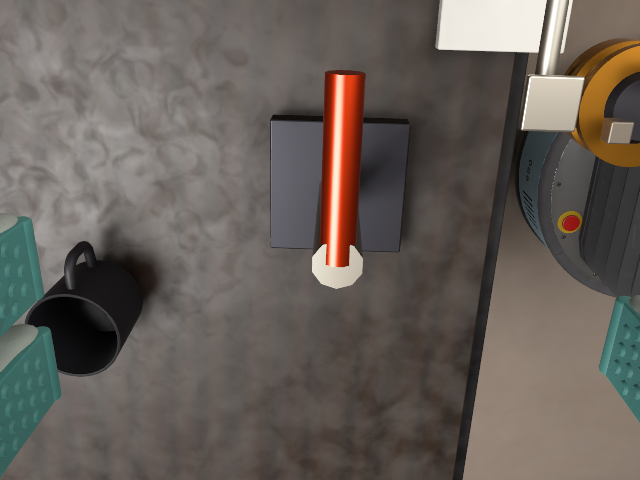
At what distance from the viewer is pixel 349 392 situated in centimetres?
75.8

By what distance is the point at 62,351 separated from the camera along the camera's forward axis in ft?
2.202

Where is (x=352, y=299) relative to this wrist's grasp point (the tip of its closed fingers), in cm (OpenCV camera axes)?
(3.7, 5.2, 57.5)

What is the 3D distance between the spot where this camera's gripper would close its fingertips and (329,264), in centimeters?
32.4

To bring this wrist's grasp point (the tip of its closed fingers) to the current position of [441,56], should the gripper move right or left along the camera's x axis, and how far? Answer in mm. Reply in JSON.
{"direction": "right", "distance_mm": 119}

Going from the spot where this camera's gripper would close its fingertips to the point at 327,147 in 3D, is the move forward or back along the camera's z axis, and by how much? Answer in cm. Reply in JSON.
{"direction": "forward", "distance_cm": 29.3}

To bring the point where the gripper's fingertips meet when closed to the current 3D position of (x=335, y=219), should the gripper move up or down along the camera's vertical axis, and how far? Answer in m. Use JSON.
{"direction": "up", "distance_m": 0.032}

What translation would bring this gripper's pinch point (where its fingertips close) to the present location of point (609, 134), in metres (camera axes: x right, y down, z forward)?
(0.249, -0.109, 0.393)

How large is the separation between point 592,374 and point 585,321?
169mm

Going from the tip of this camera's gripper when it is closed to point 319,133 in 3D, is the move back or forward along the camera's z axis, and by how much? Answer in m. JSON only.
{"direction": "forward", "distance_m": 0.474}

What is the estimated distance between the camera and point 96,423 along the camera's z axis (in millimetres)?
788

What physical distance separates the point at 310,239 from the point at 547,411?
51.07 inches

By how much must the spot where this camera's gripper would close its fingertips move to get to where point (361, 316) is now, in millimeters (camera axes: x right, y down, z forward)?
(48, 73, 584)

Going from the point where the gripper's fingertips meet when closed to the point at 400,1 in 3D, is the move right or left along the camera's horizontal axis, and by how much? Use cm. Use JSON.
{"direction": "right", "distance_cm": 7.6}

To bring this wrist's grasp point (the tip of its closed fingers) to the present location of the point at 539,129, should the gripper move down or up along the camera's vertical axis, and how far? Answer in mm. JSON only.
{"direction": "up", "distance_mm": 98}

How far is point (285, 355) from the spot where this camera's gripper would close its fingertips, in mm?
622

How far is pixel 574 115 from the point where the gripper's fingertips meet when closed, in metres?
0.373

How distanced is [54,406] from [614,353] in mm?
790

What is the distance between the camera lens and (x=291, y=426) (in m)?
0.781

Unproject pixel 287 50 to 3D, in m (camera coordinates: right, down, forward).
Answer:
(-0.032, -0.187, 0.600)
